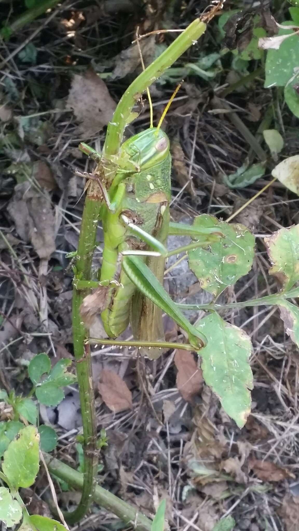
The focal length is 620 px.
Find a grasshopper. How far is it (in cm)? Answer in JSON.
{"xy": [138, 237], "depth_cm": 18.5}
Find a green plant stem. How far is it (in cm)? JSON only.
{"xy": [91, 245], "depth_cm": 17.0}
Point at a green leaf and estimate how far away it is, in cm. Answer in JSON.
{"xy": [228, 365], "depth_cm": 17.8}
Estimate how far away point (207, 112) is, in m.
0.305
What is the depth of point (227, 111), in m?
0.304
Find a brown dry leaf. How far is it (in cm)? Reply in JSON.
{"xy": [34, 218], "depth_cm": 26.7}
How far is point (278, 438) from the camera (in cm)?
28.5
